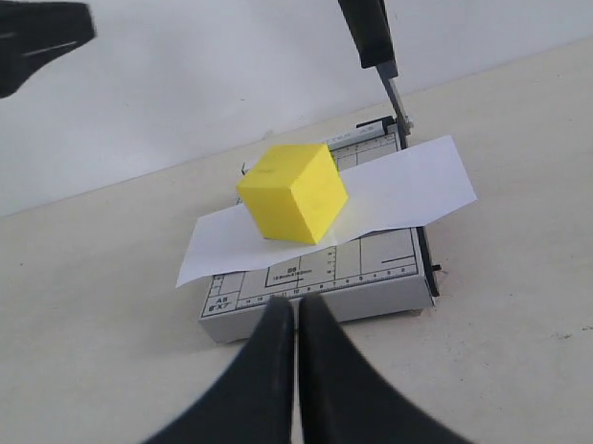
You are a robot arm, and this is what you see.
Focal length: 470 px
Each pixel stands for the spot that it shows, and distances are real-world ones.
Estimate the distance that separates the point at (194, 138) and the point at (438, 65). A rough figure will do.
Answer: 35 centimetres.
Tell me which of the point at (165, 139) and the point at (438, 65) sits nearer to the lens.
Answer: The point at (438, 65).
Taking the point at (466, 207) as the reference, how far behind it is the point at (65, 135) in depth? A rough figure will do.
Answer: 31 centimetres.
